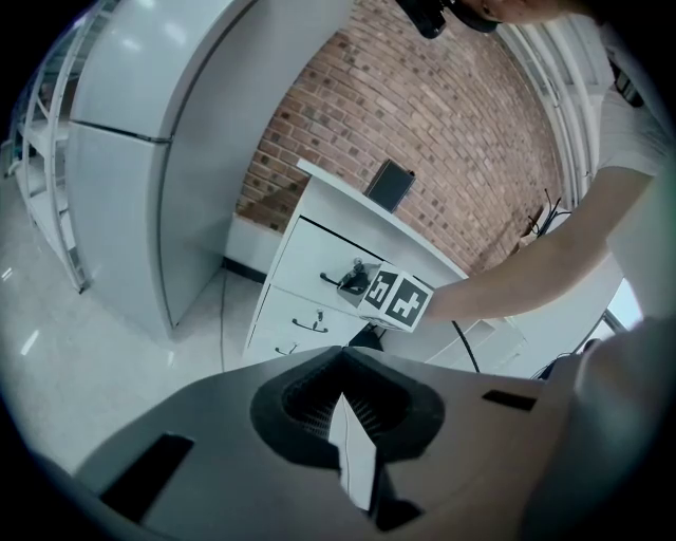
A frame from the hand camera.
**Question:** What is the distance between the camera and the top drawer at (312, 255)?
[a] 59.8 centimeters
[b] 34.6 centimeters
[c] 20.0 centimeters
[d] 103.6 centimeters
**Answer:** [b]

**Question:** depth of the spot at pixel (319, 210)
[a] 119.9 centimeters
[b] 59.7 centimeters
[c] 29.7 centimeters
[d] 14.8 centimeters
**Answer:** [c]

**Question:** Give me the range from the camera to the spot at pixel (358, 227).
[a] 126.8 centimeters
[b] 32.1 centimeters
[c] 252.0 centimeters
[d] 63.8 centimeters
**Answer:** [b]

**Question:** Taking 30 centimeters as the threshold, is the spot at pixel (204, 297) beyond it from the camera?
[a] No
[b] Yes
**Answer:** [b]

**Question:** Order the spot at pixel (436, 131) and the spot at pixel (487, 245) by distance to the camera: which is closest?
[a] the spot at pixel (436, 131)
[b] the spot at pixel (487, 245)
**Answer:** [a]

